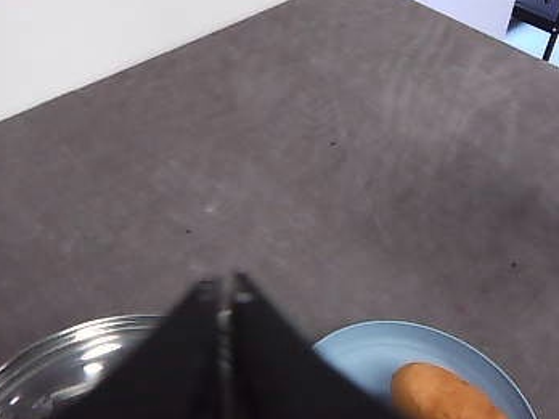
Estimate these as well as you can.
Let me know the depth of pixel (118,203). Reply in plain English.
Roughly 30.4 inches.
distance from camera to the lid located at (45,382)? Reply in plain English.
Looks like 18.5 inches.
Given pixel (153,53) and the potato located at (448,402), return the one farther from the camera. Reply in plain English.
Pixel (153,53) lies farther out.
In this picture, how far from the camera is pixel (423,406)? Reply in plain English.
The camera is 22.6 inches from pixel (423,406).
Please determine how far apart the lid located at (45,382) and the potato located at (448,402) are. Reply in plain English.
I get 11.6 inches.
